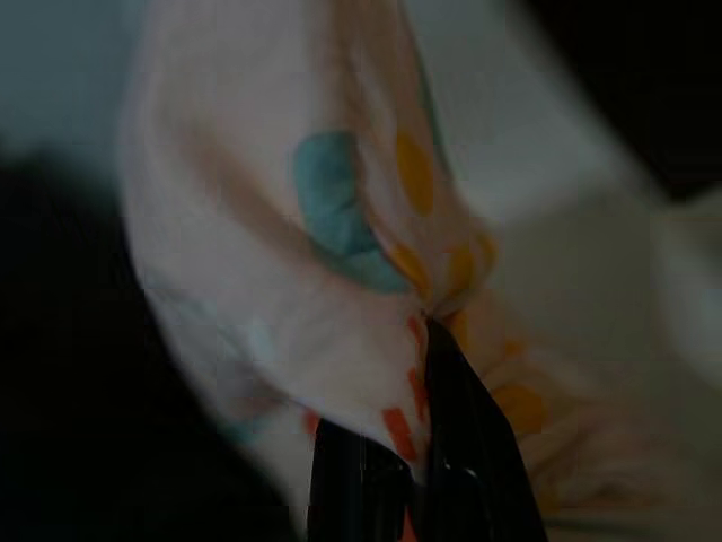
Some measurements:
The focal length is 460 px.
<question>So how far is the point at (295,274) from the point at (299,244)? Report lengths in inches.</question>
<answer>0.2 in</answer>
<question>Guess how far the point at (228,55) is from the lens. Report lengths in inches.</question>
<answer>3.6 in</answer>
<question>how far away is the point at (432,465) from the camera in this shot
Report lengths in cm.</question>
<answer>6.8 cm</answer>
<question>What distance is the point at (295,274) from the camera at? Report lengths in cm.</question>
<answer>7.1 cm</answer>
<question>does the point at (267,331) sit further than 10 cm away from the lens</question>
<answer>no</answer>
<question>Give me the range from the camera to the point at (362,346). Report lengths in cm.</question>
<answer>6.7 cm</answer>
